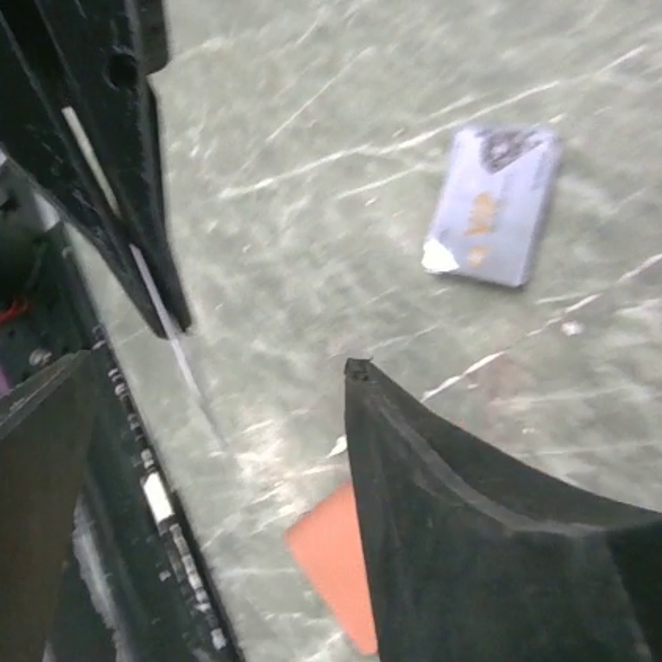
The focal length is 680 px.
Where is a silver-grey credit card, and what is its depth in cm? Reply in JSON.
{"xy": [480, 245], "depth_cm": 39.1}
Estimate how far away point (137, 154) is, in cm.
16.8
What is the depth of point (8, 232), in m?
0.507
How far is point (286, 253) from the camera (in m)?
0.458
